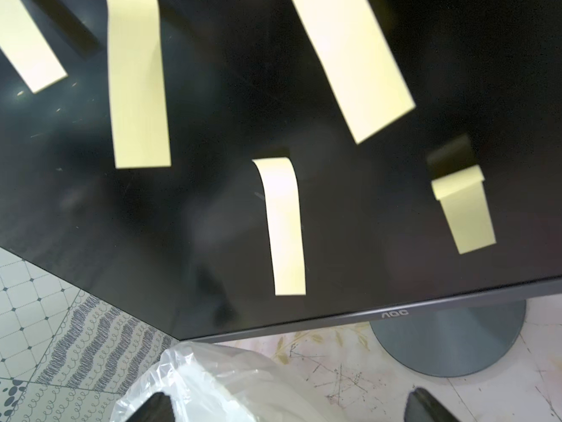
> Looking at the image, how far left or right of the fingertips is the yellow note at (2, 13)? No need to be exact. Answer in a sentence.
Taken left-right from the claw, the yellow note at (2, 13) is located 0.11 m left.
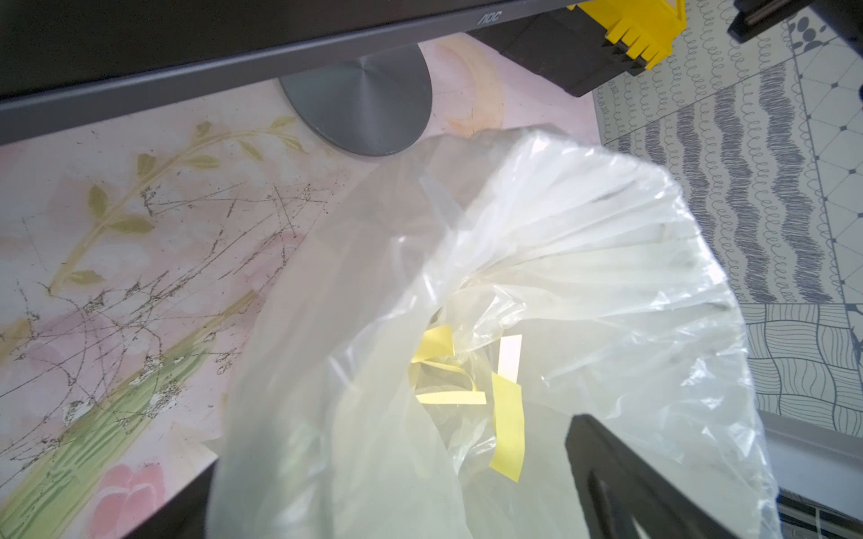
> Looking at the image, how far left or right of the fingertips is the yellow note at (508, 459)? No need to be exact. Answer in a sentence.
Taken left-right from the claw, the yellow note at (508, 459) is located 0.06 m right.
